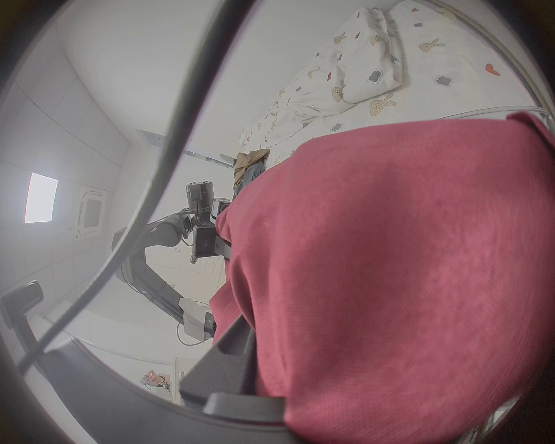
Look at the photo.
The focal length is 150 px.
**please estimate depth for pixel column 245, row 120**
In camera coordinates, pixel column 245, row 120 has a depth of 142.8 cm.

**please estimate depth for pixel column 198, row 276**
In camera coordinates, pixel column 198, row 276 has a depth of 284.4 cm.

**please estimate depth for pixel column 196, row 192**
In camera coordinates, pixel column 196, row 192 has a depth of 27.2 cm.

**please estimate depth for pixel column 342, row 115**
In camera coordinates, pixel column 342, row 115 has a depth of 40.9 cm.

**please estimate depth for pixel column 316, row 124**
In camera coordinates, pixel column 316, row 124 has a depth of 54.3 cm.

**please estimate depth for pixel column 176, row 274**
In camera coordinates, pixel column 176, row 274 has a depth of 258.4 cm.

